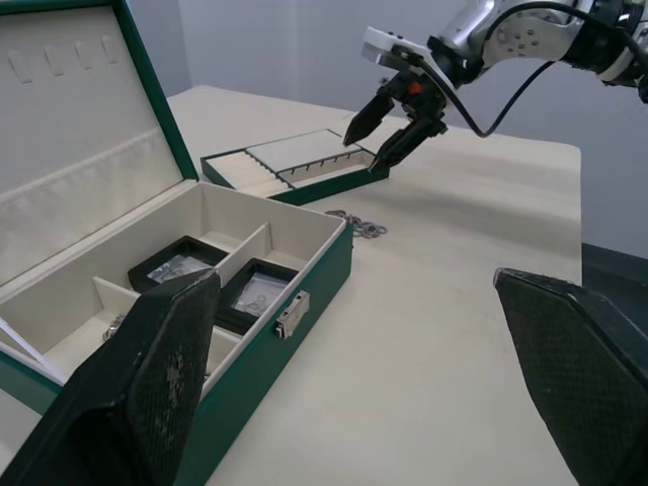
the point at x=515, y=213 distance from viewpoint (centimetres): 46
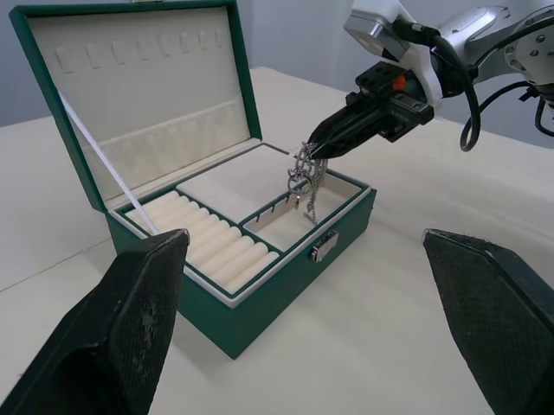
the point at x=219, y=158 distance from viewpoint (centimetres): 40
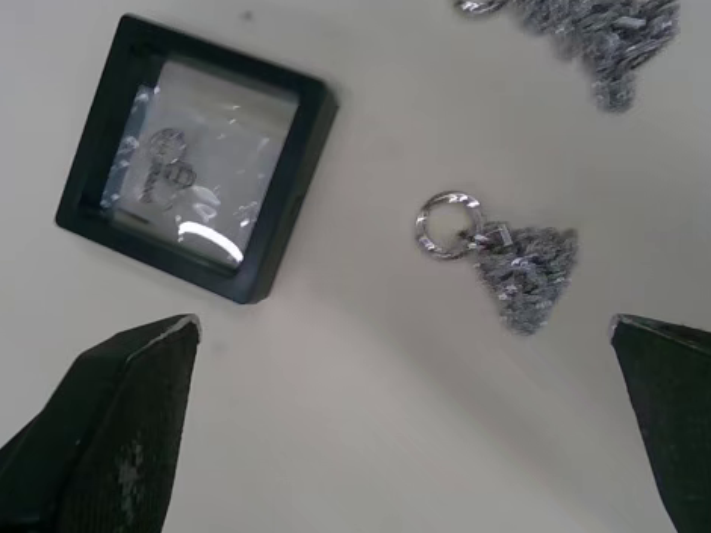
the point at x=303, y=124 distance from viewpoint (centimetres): 18
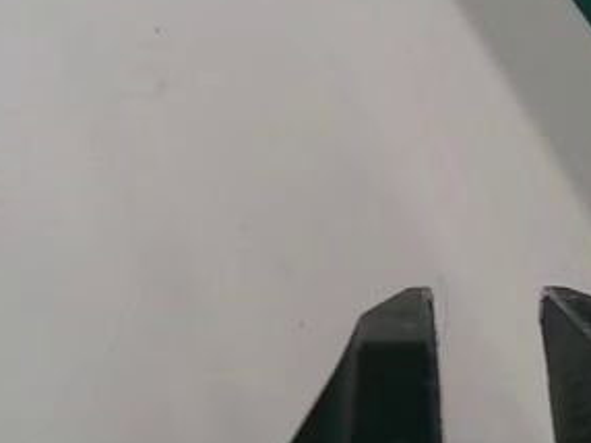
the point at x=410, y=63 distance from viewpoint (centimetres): 21
